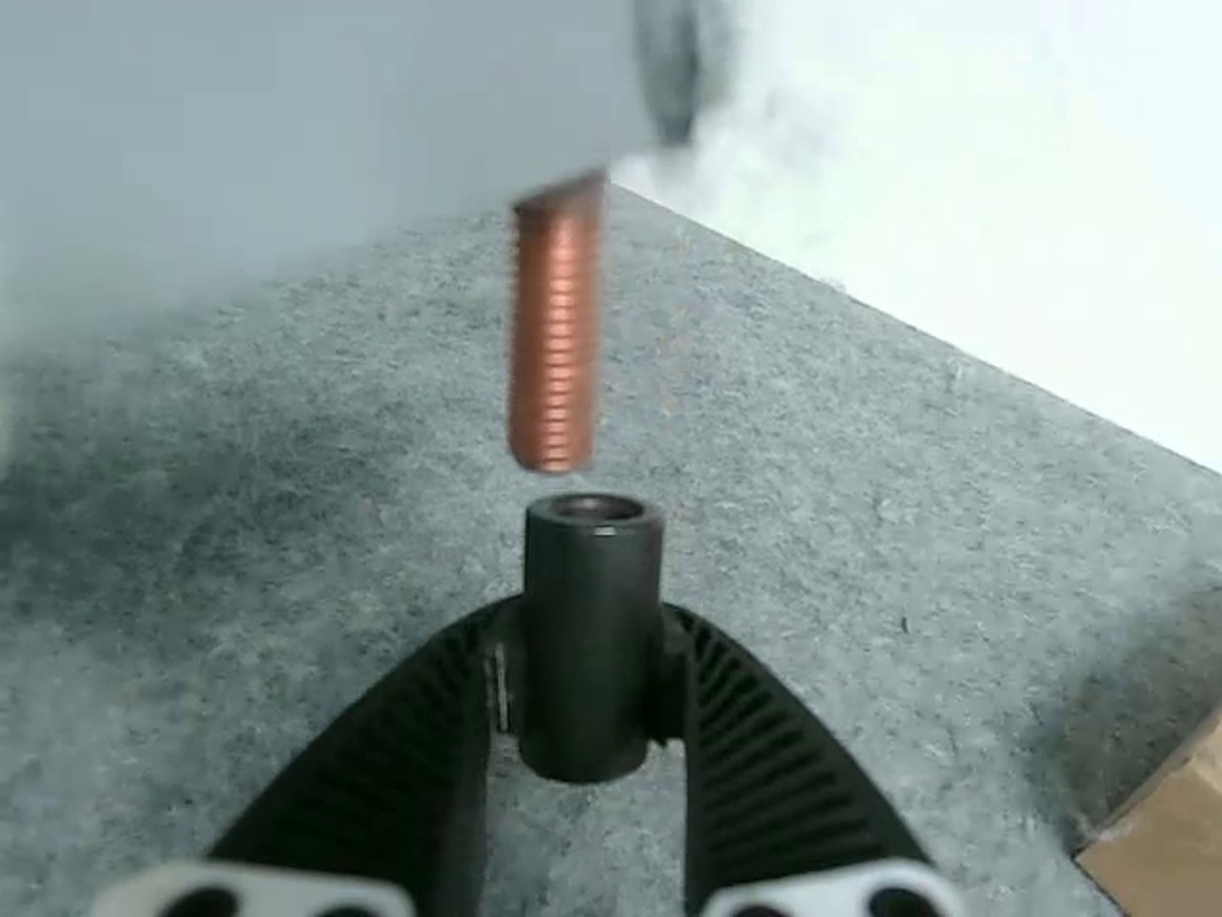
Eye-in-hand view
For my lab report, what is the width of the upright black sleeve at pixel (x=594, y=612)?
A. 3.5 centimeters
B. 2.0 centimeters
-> B.
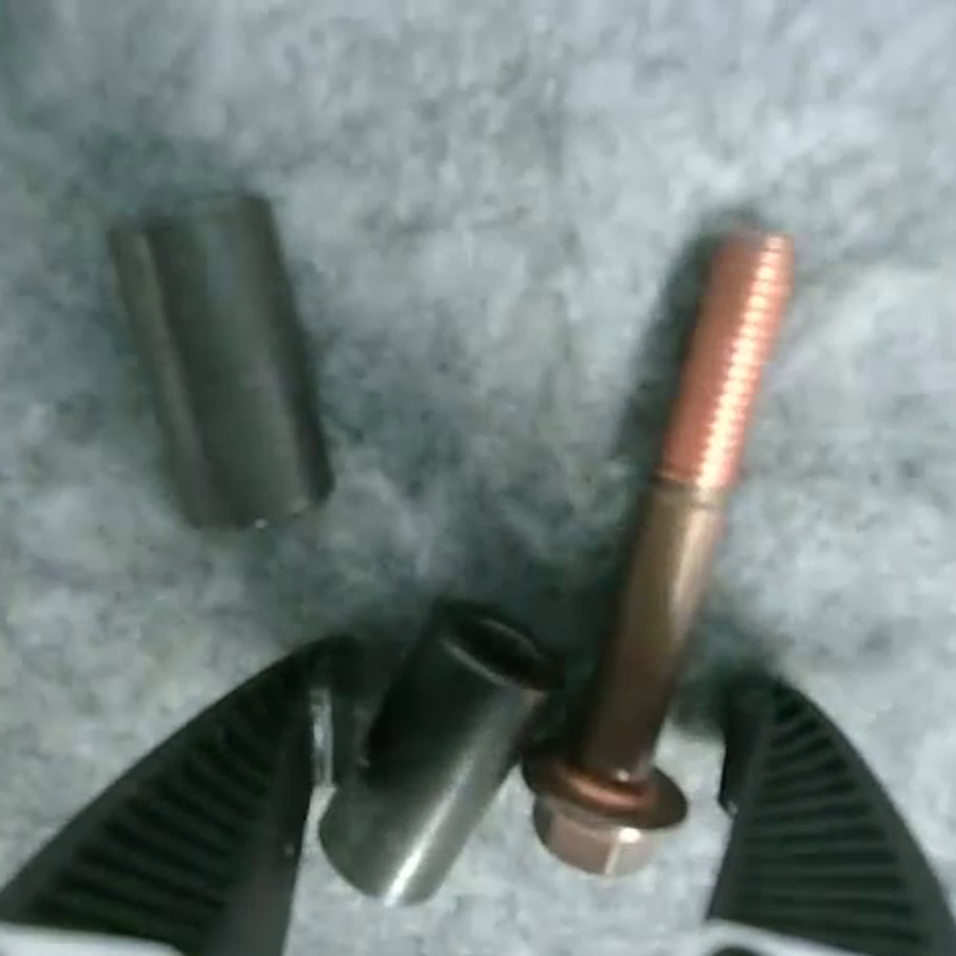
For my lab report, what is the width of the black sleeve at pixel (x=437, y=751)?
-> 1.8 centimeters
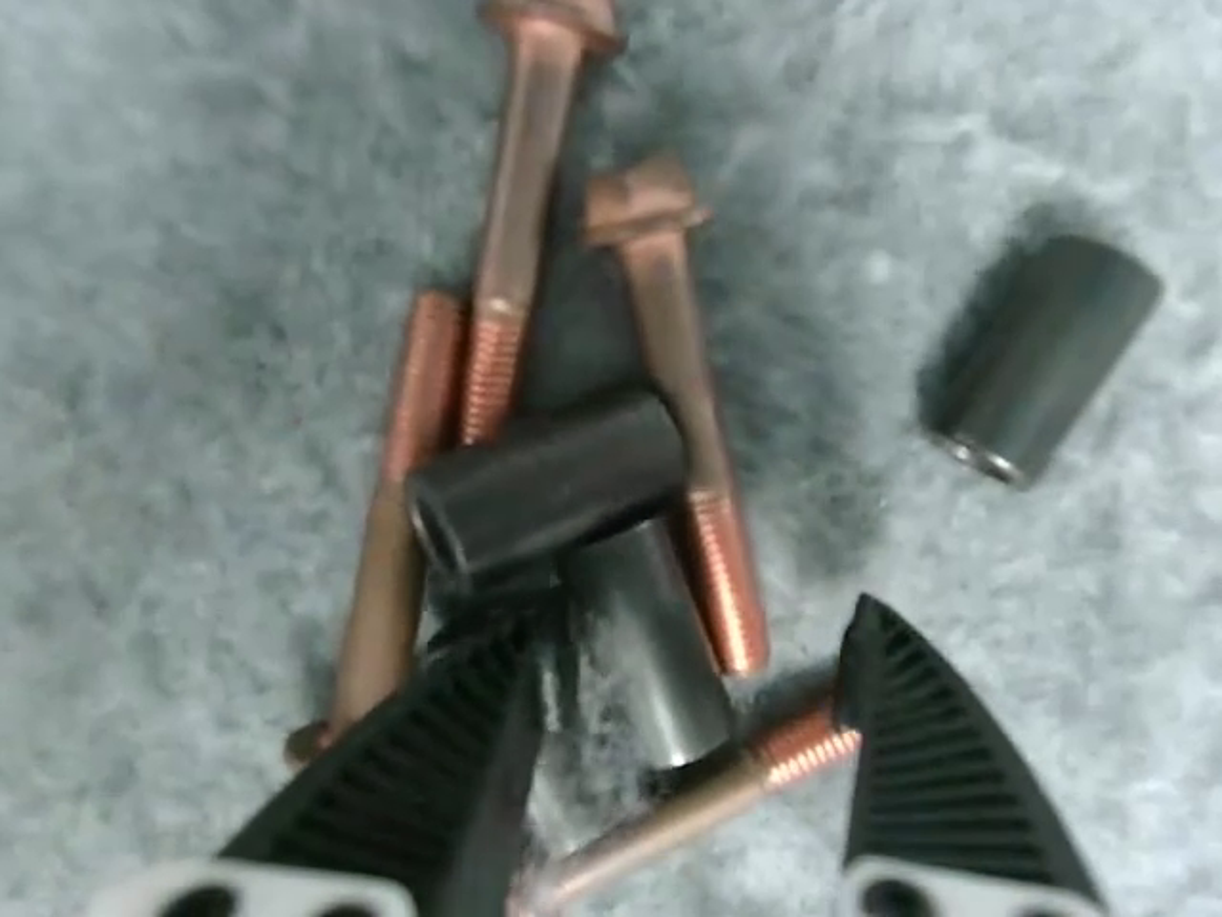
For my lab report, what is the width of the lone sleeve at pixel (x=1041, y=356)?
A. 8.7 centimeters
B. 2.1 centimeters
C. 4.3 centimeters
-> B.
